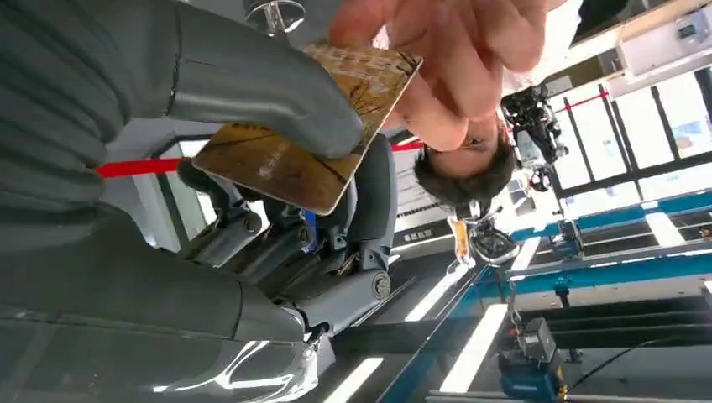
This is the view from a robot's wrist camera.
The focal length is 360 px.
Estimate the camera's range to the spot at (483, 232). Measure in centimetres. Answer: around 204.3 centimetres
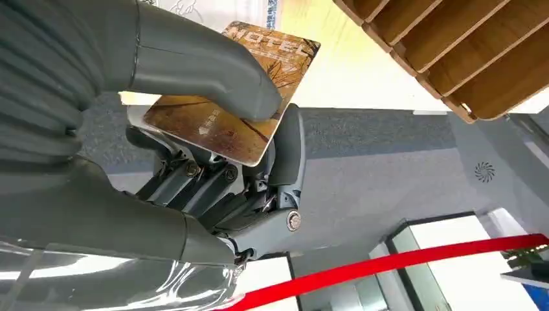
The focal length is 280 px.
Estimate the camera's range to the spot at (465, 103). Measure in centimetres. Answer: around 20.6 centimetres
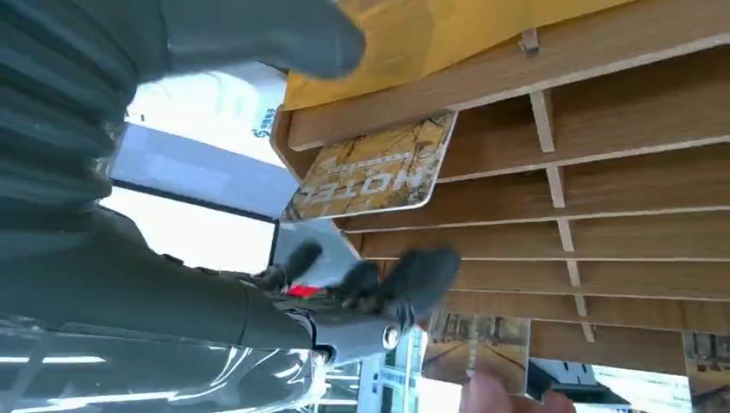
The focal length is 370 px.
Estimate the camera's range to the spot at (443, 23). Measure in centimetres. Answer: around 12.4 centimetres
